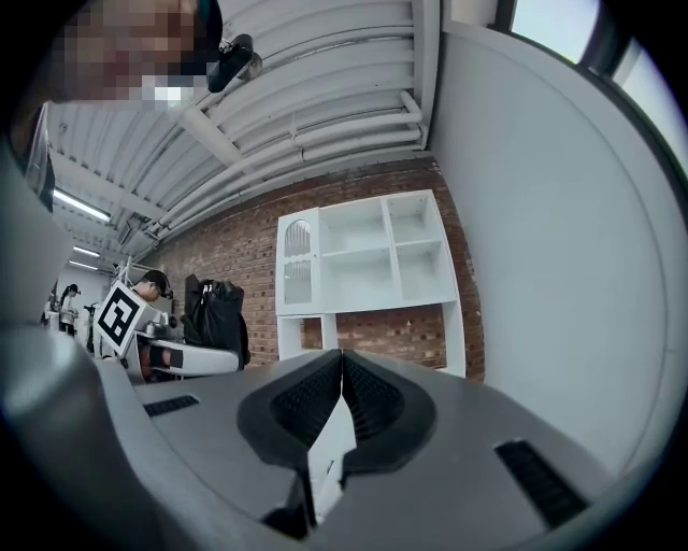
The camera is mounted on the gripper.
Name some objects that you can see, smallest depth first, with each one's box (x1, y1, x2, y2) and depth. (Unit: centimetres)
1. black bag: [183, 274, 250, 369]; 16.3 cm
2. white shelf cabinet: [276, 190, 464, 375]; 82.0 cm

